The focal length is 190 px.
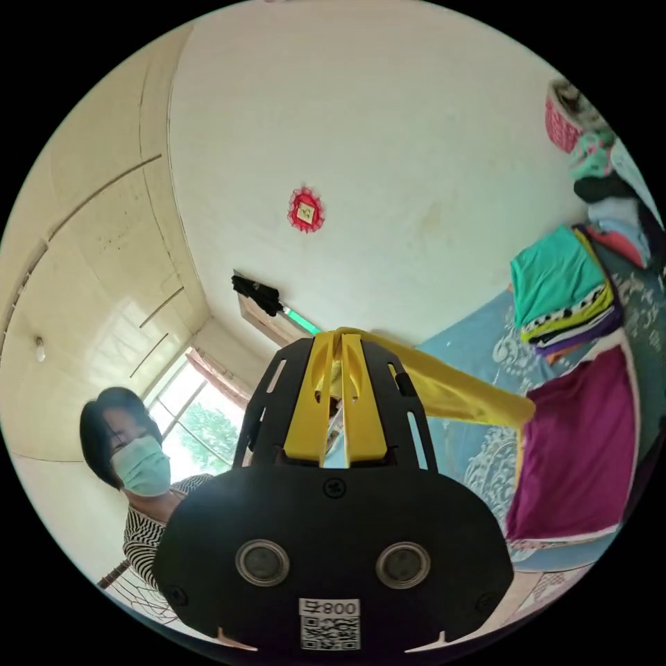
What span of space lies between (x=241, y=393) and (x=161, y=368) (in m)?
1.87

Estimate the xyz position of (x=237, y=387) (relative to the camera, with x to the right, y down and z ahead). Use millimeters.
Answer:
(-1970, 1009, 3542)

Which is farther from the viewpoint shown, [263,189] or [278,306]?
[278,306]

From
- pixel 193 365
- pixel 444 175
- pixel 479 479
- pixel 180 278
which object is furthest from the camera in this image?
pixel 193 365

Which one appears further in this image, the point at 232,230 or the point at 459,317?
the point at 232,230

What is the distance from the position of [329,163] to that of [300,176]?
21.2cm

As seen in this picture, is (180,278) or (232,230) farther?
(180,278)

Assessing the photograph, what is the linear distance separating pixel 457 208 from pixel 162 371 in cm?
501.8

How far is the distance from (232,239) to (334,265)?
117.8cm

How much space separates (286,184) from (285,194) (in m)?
0.08

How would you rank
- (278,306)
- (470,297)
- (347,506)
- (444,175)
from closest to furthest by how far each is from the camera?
(347,506) → (444,175) → (470,297) → (278,306)

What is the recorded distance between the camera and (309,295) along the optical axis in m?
1.71

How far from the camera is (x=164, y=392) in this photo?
123.99 inches

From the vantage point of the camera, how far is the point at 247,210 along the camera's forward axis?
50.50 inches

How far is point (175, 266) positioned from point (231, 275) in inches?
44.66

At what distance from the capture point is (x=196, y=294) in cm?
309.0

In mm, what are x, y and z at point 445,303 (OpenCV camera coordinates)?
(673, -205, 1066)

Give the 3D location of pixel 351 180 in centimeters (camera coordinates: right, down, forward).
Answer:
(8.1, -80.3, 80.8)

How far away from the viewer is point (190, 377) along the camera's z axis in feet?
11.43

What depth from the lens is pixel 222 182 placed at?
114.4 cm

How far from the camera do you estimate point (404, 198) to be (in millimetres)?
763

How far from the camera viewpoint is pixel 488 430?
48.3 centimetres

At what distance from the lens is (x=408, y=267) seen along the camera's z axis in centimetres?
103.4
